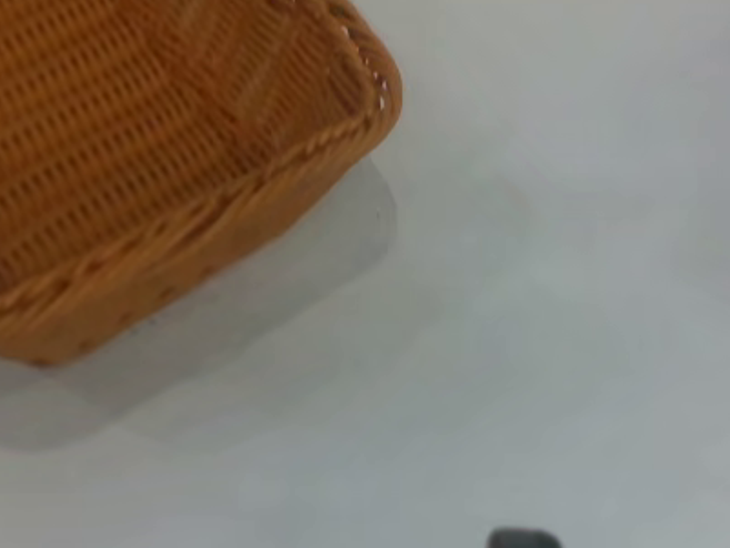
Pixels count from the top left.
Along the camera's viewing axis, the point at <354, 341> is 18.2in out.
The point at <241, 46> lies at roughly 18.7in from the camera.
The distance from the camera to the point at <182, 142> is 19.2in.
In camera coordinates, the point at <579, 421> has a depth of 17.9in.
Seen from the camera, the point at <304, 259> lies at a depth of 18.9in.
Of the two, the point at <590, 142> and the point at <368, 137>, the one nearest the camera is the point at <368, 137>.
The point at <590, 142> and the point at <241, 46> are 6.6in apart.
